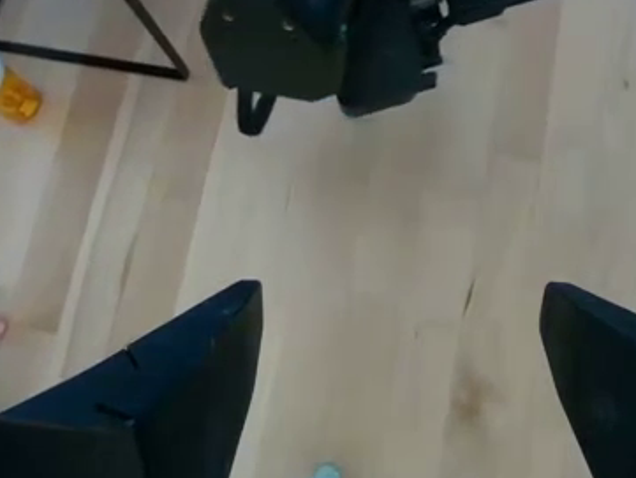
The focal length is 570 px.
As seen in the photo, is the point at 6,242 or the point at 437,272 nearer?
the point at 437,272

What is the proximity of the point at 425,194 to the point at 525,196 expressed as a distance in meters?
0.09

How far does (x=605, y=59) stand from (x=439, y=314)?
0.27 meters

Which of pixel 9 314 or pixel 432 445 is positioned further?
pixel 9 314

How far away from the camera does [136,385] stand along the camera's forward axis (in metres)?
0.07

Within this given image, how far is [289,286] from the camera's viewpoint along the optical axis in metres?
0.48

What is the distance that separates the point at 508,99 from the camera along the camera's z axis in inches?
19.28

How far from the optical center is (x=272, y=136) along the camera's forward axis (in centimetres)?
50.2

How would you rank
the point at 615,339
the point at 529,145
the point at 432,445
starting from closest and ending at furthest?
the point at 615,339 → the point at 432,445 → the point at 529,145

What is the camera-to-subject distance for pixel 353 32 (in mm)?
299

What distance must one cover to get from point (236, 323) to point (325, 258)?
1.266 feet

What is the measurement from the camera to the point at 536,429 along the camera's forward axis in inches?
17.36

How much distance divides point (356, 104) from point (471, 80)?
232mm

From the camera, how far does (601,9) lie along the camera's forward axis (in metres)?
0.50

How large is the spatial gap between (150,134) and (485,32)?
31.5 cm

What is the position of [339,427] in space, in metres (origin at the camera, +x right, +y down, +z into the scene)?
(0.017, 0.148, 0.454)

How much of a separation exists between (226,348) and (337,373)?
0.38m

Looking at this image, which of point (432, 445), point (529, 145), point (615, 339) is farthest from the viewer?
point (529, 145)

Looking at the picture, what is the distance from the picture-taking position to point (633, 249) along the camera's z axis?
18.05 inches

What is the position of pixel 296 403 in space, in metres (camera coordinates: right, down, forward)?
(-0.016, 0.130, 0.461)

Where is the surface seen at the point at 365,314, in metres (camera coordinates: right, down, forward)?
(0.039, 0.061, 0.468)

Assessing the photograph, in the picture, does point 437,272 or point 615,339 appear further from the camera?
point 437,272

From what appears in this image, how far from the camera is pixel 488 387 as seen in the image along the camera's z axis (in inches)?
17.70
